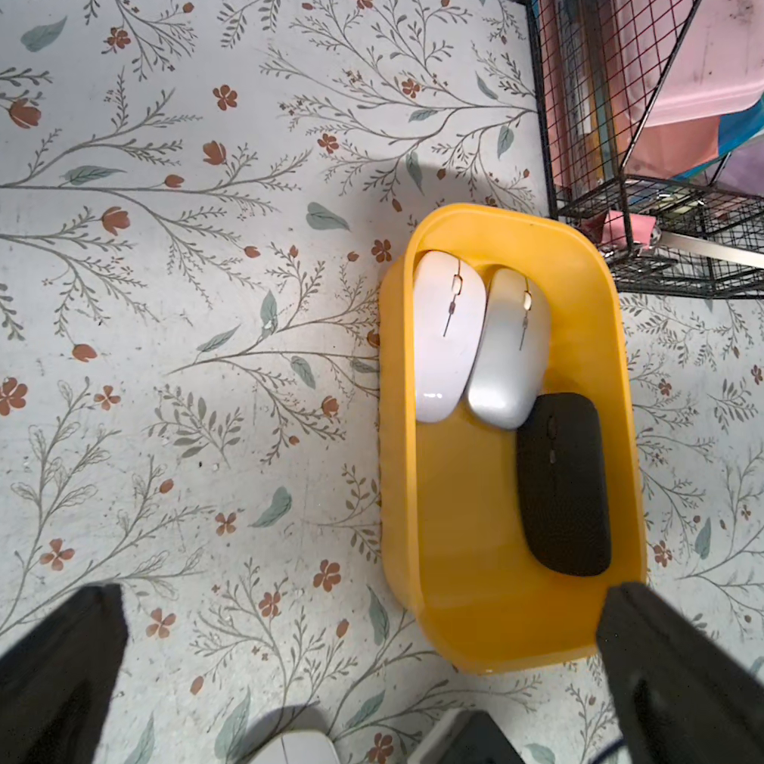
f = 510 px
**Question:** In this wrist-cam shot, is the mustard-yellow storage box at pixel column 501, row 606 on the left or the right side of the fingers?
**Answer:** right

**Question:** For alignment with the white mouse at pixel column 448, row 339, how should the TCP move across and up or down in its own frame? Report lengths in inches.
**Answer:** right 2.4 inches; down 2.6 inches

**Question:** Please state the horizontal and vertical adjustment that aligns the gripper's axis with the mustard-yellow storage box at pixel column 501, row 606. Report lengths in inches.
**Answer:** right 3.6 inches; down 8.0 inches

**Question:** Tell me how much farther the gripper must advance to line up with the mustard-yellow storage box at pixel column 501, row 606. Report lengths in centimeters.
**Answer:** about 14.6 centimeters

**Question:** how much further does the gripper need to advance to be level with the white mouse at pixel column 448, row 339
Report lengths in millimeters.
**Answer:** about 221 millimeters

